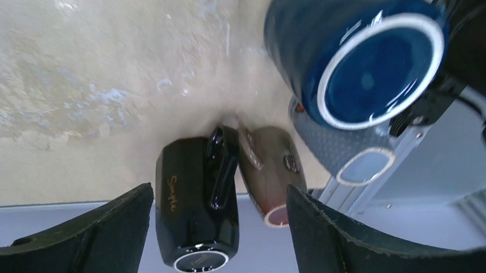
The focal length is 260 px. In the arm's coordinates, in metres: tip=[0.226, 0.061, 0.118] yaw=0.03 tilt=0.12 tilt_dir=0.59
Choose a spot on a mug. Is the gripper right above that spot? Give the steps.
Mug: at (196, 220)
Going straight down, the gripper lands at: (210, 85)
Error right in the image ≈ -0.019 m
Error up in the image ≈ -0.069 m
Image right, in the arm's axes = (cos(yaw), sin(yaw)) = (cos(0.03), sin(0.03)) = (1.000, 0.030)
Image up, in the arm's axes = (-sin(yaw), cos(yaw)) = (-0.030, 1.000)
Move = error right × image right + error up × image up = -0.019 × (1.000, 0.030) + (-0.069) × (-0.030, 1.000) = (-0.017, -0.070) m
Goal = tip + move = (0.226, 0.061) + (-0.017, -0.070) = (0.209, -0.009) m
Length of the move = √((-0.017)² + (-0.070)²) = 0.072 m
Lined up (within 0.02 m)? 0.072 ≥ 0.02, so no
